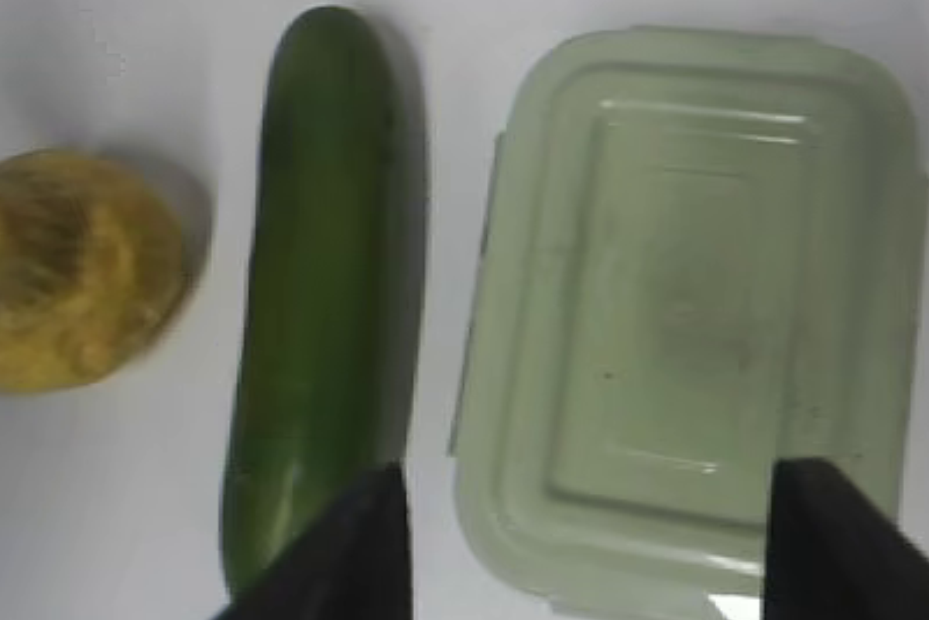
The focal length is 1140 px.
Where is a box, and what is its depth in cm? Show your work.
Position in the image: (690, 326)
Edge pixels: (471, 310), (912, 356)
Size in the image = √((912 − 471)² + (356 − 310)²) = 443 px
Actual size ≈ 10.6 cm
Distance = focal length × actual size ÷ size in the image = 1140 × 10.6 ÷ 443 = 27.3 cm
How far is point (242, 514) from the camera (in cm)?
30.4
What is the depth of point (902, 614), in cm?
8.7
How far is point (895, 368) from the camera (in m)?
0.263
